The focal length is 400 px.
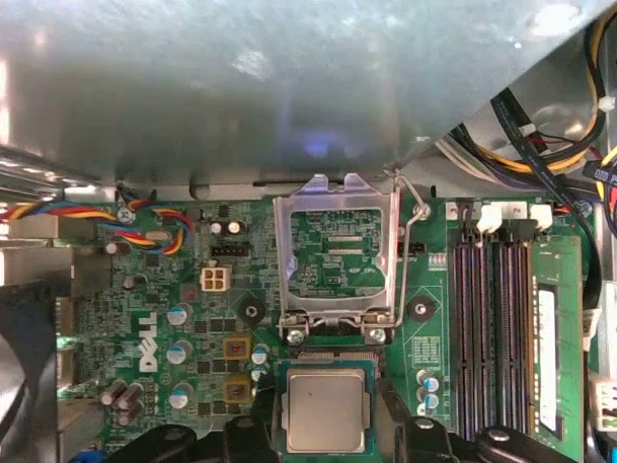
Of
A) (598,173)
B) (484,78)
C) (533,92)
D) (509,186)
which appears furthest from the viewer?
(533,92)

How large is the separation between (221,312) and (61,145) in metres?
0.096

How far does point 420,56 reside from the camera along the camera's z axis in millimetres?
63

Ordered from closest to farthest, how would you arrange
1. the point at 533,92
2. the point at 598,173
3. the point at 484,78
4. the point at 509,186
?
the point at 484,78, the point at 598,173, the point at 509,186, the point at 533,92

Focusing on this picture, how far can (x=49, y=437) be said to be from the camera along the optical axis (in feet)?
0.413

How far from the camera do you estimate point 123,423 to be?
0.165 m

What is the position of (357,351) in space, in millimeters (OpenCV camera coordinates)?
(21, 53, 176)

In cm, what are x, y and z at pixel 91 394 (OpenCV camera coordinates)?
(-9.7, 7.3, 17.7)

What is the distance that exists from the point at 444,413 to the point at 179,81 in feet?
0.569

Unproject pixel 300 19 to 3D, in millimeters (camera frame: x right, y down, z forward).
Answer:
(-1, -28, 53)

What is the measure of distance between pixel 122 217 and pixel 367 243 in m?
0.111

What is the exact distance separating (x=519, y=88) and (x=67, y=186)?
22.1cm

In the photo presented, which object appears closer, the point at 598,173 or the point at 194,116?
the point at 194,116

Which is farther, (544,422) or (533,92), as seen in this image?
(533,92)

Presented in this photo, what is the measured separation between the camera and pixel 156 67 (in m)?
0.065

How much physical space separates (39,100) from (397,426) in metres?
0.119

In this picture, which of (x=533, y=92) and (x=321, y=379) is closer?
(x=321, y=379)

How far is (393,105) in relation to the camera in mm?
86

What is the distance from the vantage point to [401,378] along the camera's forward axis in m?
0.179

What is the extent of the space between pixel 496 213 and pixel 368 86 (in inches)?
4.39

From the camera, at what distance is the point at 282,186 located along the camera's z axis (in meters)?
0.187

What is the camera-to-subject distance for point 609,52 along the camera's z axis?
0.191m

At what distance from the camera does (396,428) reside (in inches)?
4.46
